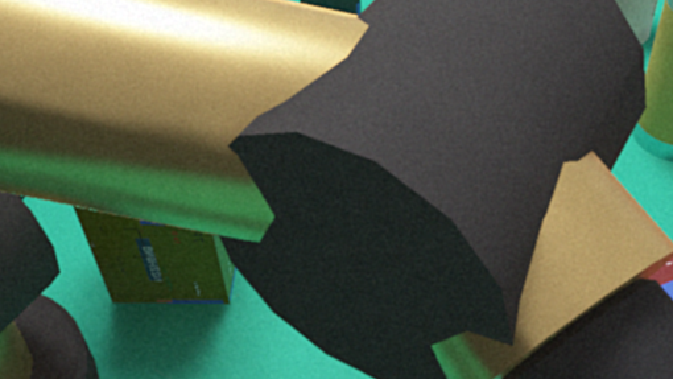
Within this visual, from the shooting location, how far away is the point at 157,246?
0.478 m

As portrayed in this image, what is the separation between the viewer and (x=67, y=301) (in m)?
0.525

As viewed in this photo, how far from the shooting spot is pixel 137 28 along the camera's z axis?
236 mm

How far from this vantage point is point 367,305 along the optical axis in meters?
0.250

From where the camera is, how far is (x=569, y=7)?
256 mm

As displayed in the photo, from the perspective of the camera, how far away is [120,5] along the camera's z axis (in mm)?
238

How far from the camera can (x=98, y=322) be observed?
0.512 meters

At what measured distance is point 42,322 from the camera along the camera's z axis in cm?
47.1
